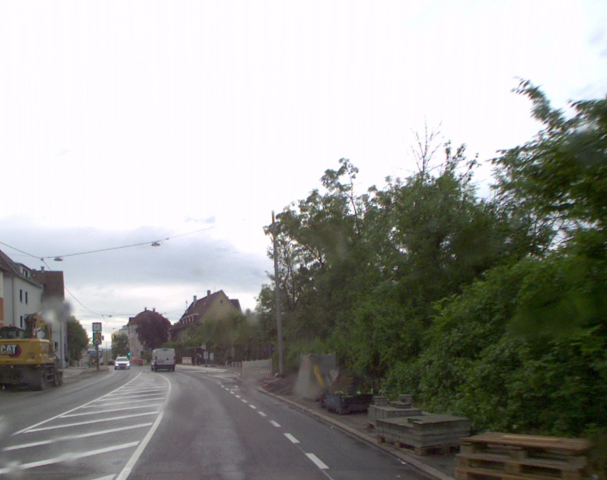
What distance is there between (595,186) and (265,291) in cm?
3954

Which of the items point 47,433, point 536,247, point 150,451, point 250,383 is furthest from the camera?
point 250,383

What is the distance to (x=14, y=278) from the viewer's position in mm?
49177

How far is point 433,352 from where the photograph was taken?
1172 cm

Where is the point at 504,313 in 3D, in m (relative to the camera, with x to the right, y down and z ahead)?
(3.46, 1.36, 9.86)

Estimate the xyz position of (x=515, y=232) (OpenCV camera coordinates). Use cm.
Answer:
(522, -4, 1469)

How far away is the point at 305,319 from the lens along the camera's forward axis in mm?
29698

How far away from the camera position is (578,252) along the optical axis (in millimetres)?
7421

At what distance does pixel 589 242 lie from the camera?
24.1ft

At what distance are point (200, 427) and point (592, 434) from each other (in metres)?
6.77

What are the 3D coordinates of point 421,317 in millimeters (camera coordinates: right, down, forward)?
(3006, 2093, 14369)

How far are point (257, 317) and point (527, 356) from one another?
38.2 m

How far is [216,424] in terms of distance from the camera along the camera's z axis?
10466mm

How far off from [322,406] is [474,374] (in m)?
6.32

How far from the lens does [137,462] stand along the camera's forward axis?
6527 millimetres

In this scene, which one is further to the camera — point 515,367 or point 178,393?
point 178,393

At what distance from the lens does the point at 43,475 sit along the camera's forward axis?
18.4ft

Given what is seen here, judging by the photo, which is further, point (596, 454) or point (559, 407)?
point (559, 407)

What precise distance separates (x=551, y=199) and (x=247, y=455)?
210 inches

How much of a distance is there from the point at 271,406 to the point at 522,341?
841 cm

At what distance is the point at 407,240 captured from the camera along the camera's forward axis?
47.4ft

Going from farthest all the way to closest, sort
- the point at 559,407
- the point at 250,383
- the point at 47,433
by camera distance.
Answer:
the point at 250,383
the point at 47,433
the point at 559,407

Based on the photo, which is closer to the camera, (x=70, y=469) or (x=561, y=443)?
(x=561, y=443)
